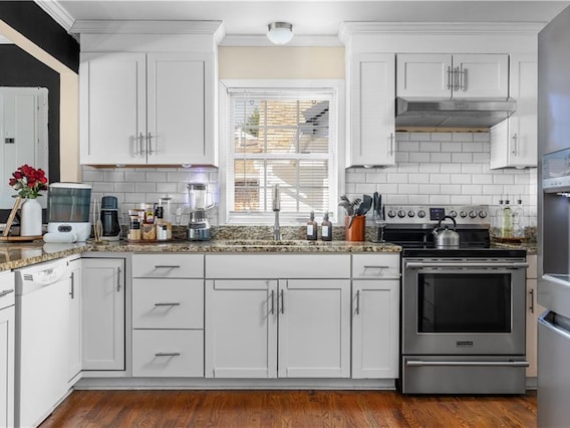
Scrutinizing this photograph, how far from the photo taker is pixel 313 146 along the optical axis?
3.85 meters

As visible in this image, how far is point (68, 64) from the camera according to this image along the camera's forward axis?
338cm

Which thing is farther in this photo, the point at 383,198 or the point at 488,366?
the point at 383,198

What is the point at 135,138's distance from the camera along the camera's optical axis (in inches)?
134

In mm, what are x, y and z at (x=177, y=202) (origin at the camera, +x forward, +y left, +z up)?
(3708, 815, 87)

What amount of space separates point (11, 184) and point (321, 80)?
7.41 ft

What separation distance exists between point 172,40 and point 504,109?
2.30m

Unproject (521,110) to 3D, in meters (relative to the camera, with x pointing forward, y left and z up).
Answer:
(3.43, -1.62, 0.71)

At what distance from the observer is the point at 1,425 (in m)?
2.05

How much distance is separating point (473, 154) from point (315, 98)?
1.26 metres

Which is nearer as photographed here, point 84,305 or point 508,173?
point 84,305

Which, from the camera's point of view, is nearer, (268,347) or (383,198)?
(268,347)

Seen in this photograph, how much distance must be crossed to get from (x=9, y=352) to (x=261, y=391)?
1.54m

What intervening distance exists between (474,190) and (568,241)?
6.53 ft

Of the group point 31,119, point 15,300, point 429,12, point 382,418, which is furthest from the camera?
point 31,119

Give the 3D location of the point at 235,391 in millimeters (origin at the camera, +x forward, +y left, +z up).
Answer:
(3103, 314, -1115)

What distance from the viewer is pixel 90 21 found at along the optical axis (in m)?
3.36

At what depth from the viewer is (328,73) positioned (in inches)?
147

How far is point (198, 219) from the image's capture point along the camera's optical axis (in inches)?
140

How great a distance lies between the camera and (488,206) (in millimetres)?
3730

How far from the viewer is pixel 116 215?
351 centimetres

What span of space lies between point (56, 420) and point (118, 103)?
2.02m

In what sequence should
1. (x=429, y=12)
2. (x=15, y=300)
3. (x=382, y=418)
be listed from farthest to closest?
1. (x=429, y=12)
2. (x=382, y=418)
3. (x=15, y=300)
